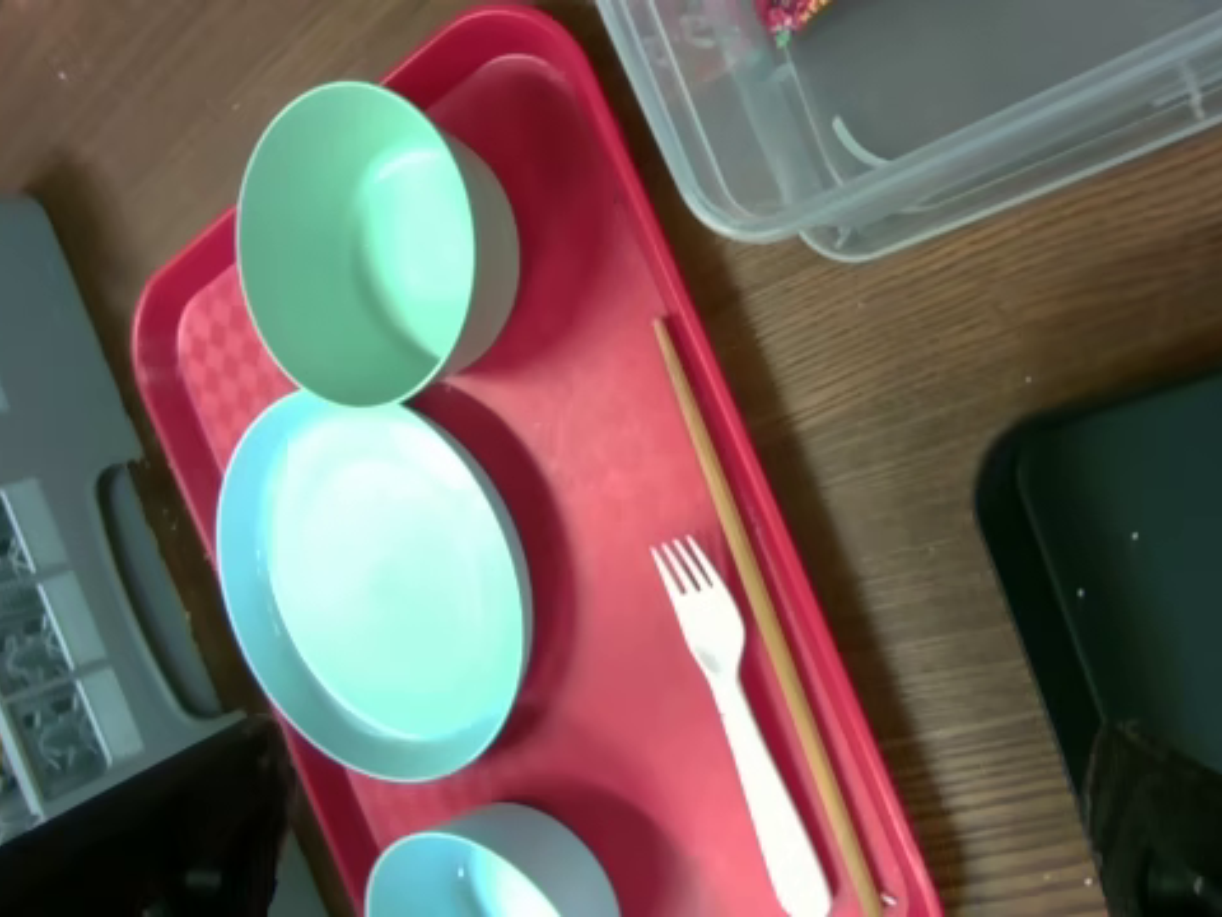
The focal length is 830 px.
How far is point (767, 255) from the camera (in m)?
0.290
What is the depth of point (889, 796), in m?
0.287
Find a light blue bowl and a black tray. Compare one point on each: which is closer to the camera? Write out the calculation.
Light blue bowl: pixel (431, 864), depth ≈ 36.6 cm
Black tray: pixel (1185, 495), depth ≈ 24.6 cm
Depths: 24.6 < 36.6
Answer: black tray
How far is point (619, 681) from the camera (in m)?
0.341
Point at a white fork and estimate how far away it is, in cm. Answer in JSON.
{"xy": [703, 602], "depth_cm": 31.2}
